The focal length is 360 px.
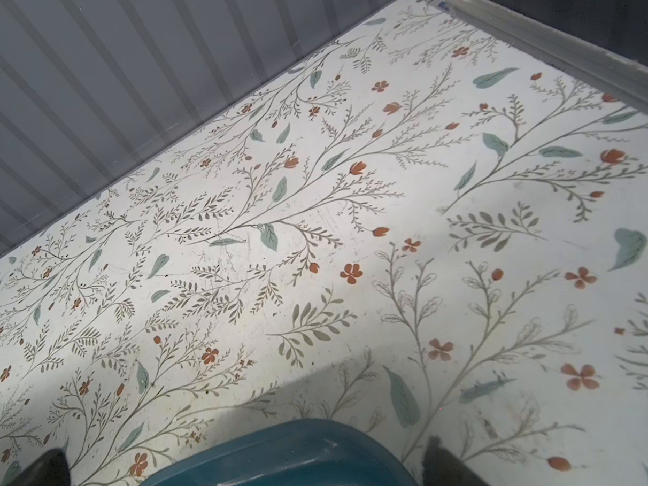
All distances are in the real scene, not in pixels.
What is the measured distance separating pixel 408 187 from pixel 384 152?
0.160ft

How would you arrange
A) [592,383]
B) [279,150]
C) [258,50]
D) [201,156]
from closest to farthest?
1. [592,383]
2. [279,150]
3. [201,156]
4. [258,50]

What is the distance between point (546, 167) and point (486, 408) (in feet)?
0.537

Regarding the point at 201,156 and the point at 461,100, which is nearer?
the point at 461,100

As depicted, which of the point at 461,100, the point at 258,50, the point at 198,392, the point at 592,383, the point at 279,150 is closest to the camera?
the point at 592,383

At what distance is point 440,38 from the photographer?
0.415 metres

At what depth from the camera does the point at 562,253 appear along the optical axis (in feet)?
0.815

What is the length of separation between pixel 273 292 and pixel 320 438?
146mm

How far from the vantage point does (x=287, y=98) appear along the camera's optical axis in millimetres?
455

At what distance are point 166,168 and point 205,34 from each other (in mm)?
171

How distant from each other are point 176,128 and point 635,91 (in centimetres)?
49.8

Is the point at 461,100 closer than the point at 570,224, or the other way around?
the point at 570,224

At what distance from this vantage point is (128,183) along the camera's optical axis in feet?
1.570

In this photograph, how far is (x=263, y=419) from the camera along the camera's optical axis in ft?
0.770

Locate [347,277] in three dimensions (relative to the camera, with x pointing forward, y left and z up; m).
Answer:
(0.281, -0.014, -0.025)

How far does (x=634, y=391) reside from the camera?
200 millimetres

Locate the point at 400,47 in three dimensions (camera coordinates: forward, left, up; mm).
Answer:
(432, -76, 199)

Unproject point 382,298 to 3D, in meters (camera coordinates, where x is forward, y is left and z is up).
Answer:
(0.263, -0.037, -0.037)

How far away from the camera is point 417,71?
15.62 inches

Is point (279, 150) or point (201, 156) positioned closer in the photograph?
point (279, 150)

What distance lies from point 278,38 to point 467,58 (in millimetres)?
251

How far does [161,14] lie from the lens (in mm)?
432

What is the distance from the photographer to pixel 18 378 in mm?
326
